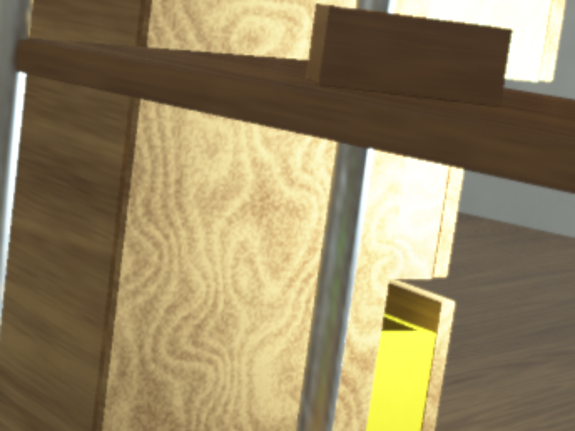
camera depth of the block at (408, 55) ... 0.608 metres.
camera depth of the surface at (433, 411) ... 1.136 metres.
camera depth of the surface at (470, 5) ... 1.079 metres.
camera depth of the surface at (176, 425) ... 0.979 metres.
camera depth of the surface at (407, 10) ... 1.018 metres.
